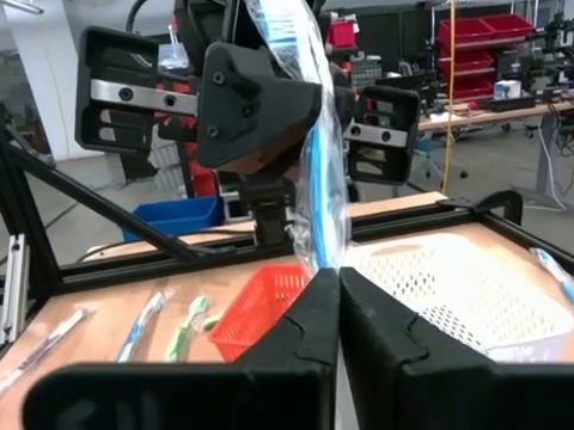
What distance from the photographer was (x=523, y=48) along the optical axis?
4.109 metres

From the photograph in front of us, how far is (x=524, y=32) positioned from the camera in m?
4.044

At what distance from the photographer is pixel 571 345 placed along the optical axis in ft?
1.227

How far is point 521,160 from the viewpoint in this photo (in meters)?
3.778

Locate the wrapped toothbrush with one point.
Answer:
[317, 244]

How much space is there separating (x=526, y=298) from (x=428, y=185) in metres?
3.334

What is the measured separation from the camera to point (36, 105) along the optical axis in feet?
15.827

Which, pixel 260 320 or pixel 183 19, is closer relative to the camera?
pixel 183 19

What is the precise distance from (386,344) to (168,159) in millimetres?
2727

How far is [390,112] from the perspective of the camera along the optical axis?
23.2cm

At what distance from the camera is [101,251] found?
29.23 inches

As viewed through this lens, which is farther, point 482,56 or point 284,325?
point 482,56

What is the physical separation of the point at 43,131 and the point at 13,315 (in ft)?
17.282

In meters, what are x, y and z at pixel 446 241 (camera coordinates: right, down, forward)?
(0.197, 0.033, 0.469)

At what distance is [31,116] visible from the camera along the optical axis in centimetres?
485.3

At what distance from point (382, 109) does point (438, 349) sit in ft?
0.633

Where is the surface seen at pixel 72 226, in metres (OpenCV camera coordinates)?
(-1.886, 0.100, 3.434)

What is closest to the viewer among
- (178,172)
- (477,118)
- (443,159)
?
(477,118)
